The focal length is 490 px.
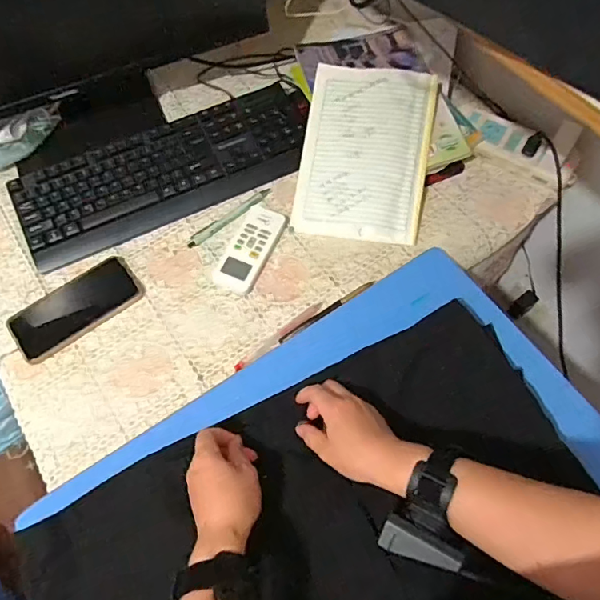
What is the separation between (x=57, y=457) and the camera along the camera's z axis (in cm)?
57.6

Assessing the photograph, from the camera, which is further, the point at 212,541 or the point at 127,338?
the point at 127,338

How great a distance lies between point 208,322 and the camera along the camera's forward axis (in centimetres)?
64.4

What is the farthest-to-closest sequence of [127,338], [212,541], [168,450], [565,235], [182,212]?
[565,235] > [182,212] > [127,338] > [168,450] > [212,541]

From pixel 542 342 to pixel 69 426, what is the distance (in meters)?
0.94

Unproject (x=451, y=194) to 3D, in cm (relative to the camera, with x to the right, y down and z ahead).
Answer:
(22.5, -15.6, 72.7)

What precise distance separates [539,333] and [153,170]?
85.4 centimetres

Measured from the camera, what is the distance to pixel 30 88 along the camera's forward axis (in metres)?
0.73

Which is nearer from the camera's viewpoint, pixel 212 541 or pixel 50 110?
pixel 212 541

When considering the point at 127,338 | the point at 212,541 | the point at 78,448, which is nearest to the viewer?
the point at 212,541

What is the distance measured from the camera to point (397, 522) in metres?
0.42

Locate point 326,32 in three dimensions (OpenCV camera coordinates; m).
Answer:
(0.045, -0.463, 0.848)

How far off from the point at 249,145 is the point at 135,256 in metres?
0.23

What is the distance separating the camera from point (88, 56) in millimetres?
737

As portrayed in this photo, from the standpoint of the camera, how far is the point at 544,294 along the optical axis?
989 millimetres

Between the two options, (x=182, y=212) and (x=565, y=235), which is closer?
(x=182, y=212)

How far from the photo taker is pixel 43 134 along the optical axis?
752 mm

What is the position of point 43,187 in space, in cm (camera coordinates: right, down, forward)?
(-36.5, -16.0, 69.8)

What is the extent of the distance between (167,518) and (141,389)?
0.17 metres

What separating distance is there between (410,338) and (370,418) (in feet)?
0.41

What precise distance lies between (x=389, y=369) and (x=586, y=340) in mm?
593

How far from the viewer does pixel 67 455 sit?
573 millimetres

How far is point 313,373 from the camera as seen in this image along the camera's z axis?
1.809ft
